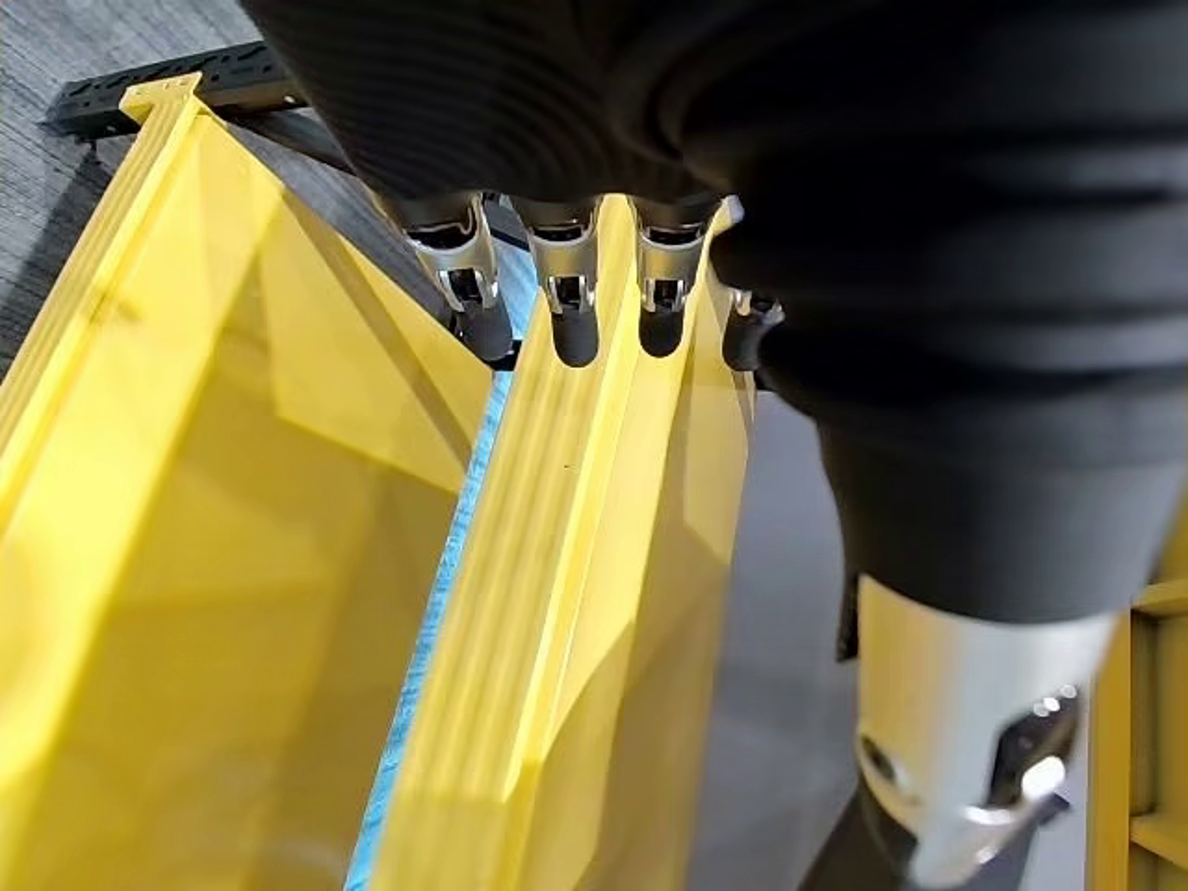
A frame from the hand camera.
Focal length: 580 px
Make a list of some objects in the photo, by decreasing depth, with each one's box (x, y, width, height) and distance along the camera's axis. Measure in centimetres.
yellow plastic bin: [0, 76, 490, 815], 43.9 cm
yellow plastic bin: [371, 199, 383, 692], 18.1 cm

